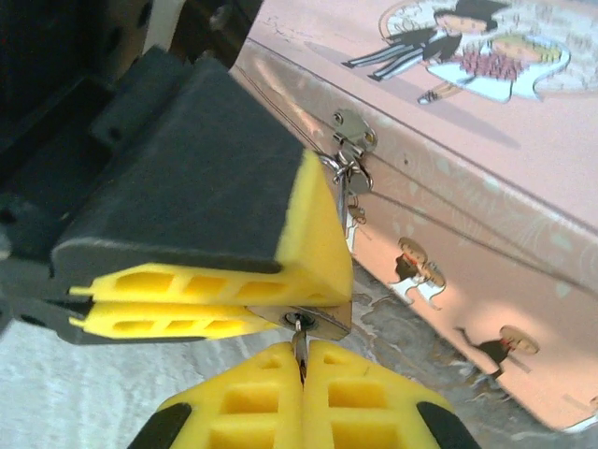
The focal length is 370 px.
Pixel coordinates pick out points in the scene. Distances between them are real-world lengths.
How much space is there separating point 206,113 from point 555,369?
0.442 feet

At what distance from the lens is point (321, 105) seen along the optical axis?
14.9 cm

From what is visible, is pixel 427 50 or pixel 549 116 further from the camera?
pixel 427 50

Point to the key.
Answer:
(300, 348)

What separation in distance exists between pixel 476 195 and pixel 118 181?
100 millimetres

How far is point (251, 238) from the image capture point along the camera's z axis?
67mm

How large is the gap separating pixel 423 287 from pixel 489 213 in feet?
0.17

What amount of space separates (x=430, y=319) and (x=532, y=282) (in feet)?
0.19

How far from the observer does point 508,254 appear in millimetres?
114

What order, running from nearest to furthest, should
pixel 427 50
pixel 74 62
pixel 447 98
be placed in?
pixel 74 62 → pixel 447 98 → pixel 427 50

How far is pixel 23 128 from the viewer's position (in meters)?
0.06

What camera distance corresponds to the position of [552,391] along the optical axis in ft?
0.41

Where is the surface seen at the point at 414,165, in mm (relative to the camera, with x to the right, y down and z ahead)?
(39, -20, 126)

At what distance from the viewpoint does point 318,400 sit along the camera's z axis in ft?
0.21

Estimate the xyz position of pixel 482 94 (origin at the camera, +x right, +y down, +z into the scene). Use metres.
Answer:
(0.069, -0.050, 0.138)

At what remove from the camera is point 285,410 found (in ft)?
0.20

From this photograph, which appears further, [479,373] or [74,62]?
[479,373]

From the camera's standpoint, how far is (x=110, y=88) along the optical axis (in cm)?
7.6
